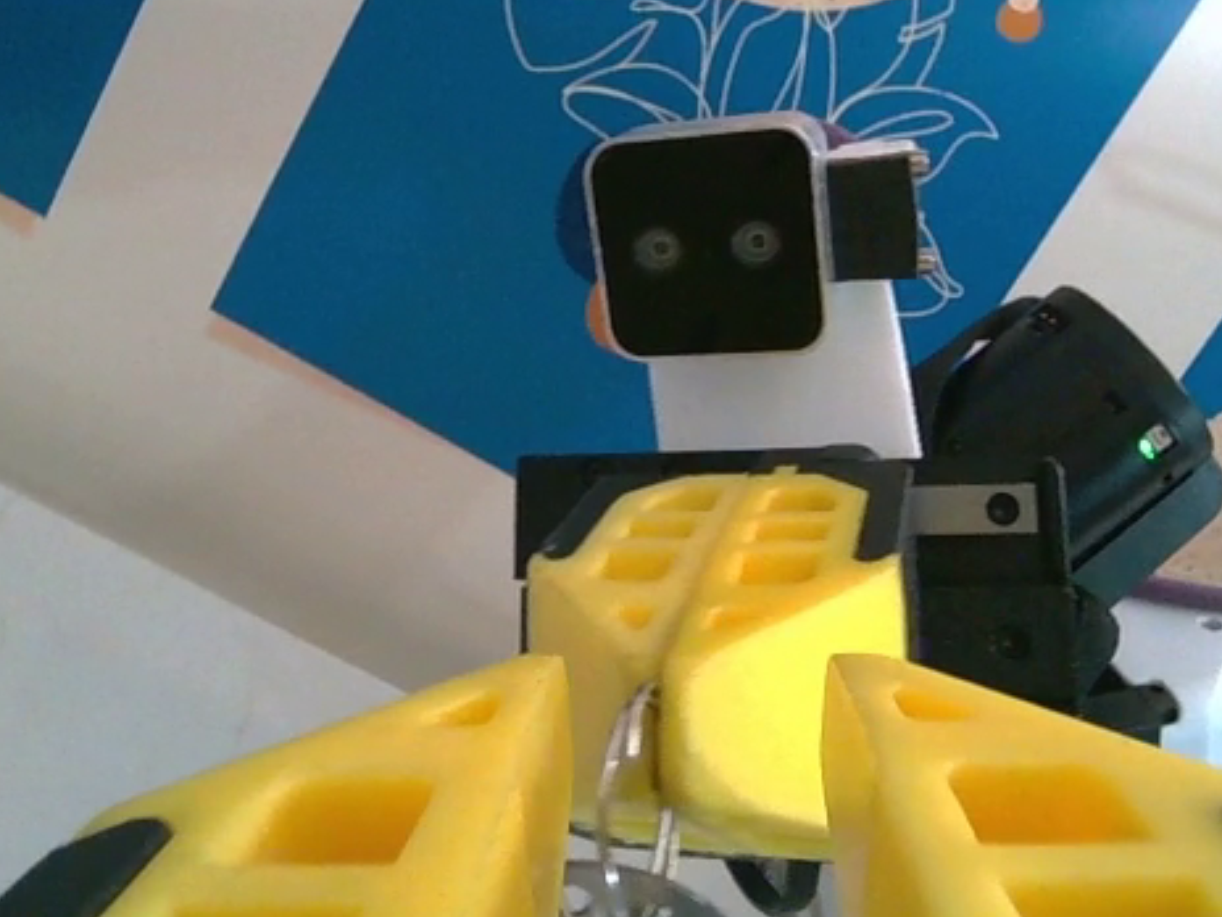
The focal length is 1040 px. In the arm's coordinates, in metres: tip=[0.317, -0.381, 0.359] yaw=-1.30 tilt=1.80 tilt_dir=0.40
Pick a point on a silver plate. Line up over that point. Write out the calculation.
Silver plate: at (664, 902)
Where the gripper would land: (596, 874)
Gap right in the image ≈ 0.008 m
Gap up in the image ≈ 0.001 m
Image right, in the arm's axes = (cos(yaw), sin(yaw)) = (cos(-1.30), sin(-1.30)) = (0.267, -0.964)
Image up, in the arm's axes = (-sin(yaw), cos(yaw)) = (0.964, 0.267)
Move = gap right × image right + gap up × image up = 0.008 × (0.267, -0.964) + 0.001 × (0.964, 0.267) = (0.003, -0.007) m
New position = tip + move = (0.317, -0.381) + (0.003, -0.007) = (0.320, -0.388) m
Distance to move = √(0.003² + (-0.007)²) = 0.008 m
Lined up before moving (within 0.02 m)? 0.008 < 0.02, so yes
